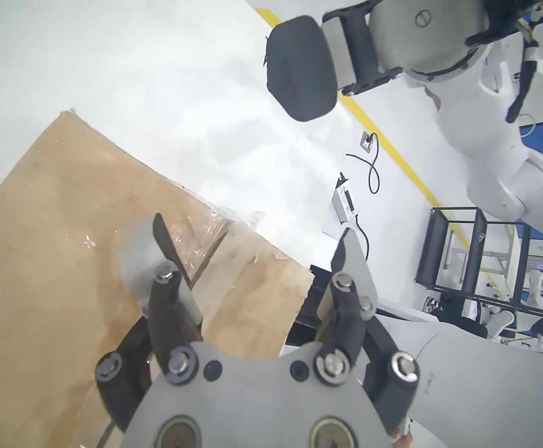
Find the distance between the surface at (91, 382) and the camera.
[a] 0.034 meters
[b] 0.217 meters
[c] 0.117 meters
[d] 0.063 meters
[c]
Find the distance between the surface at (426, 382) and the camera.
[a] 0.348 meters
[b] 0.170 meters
[a]
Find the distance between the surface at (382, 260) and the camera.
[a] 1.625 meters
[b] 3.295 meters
[a]
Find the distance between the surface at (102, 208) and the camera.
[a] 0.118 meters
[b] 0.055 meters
[a]
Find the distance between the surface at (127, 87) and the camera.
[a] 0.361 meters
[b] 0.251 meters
[b]
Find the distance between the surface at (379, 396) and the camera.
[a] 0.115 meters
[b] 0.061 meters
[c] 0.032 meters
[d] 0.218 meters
[b]
